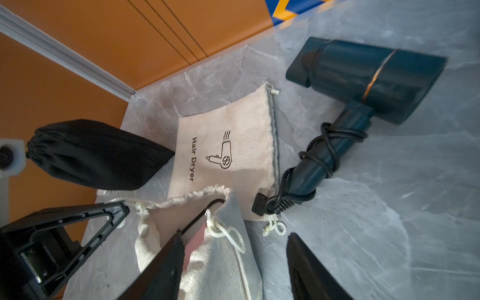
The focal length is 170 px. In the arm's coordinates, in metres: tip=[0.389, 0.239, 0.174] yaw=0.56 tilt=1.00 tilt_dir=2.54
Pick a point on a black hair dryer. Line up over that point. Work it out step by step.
Black hair dryer: at (364, 85)
Going straight down, the gripper lands at: (300, 233)
Error right in the image ≈ 0.101 m
Error up in the image ≈ 0.140 m
Image right, in the arm's axes = (cos(yaw), sin(yaw)) = (cos(0.56), sin(0.56)) = (0.847, 0.531)
Image up, in the arm's axes = (-sin(yaw), cos(yaw)) = (-0.531, 0.847)
Move = error right * image right + error up * image up = 0.101 * (0.847, 0.531) + 0.140 * (-0.531, 0.847) = (0.011, 0.172) m
Target = tip + move = (0.389, 0.239) + (0.011, 0.172) = (0.400, 0.411) m
Length of the move = sqrt(0.011^2 + 0.172^2) = 0.172 m
Lined up already (within 0.02 m)? 0.172 >= 0.02, so no
